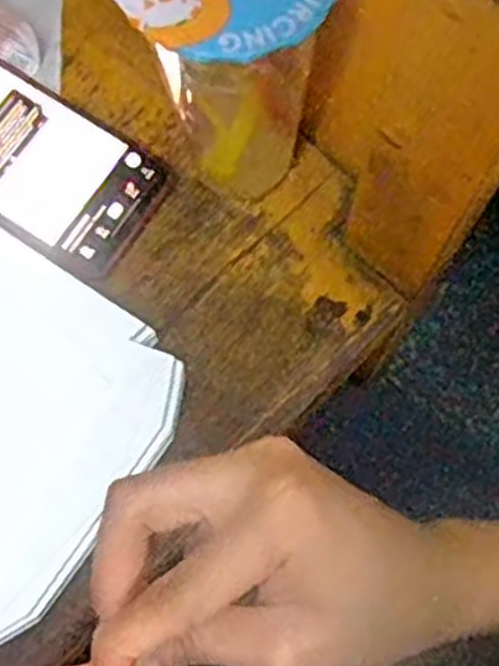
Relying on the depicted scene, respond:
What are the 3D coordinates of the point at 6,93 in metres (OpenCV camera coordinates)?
(-0.137, -0.135, 0.498)

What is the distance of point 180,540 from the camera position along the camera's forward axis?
27.3 cm

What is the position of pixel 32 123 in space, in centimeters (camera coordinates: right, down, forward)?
(-12.1, -11.7, 49.4)

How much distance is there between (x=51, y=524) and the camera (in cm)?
44.2

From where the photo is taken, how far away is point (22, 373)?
0.463 metres

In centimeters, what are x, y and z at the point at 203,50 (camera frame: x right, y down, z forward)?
(-1.7, -10.2, 31.8)

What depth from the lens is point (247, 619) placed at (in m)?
0.271

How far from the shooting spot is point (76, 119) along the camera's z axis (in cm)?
49.4

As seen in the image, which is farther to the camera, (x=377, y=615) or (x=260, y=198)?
(x=260, y=198)

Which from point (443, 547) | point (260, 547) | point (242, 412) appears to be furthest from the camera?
point (242, 412)

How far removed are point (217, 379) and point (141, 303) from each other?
2.26 inches

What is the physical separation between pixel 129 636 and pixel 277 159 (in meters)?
0.297

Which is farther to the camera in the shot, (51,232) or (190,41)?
(51,232)

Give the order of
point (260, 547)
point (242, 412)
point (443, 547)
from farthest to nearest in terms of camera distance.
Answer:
point (242, 412) > point (443, 547) > point (260, 547)

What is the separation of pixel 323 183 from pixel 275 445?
0.237m

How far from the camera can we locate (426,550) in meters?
0.302

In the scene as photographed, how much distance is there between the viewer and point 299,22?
319mm

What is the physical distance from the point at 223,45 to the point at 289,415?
0.208 meters

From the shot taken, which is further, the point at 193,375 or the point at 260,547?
the point at 193,375

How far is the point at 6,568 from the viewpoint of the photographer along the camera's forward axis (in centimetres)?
43.5

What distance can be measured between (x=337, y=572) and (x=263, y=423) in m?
0.192

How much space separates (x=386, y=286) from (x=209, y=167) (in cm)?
11.7

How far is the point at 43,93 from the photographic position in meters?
0.499
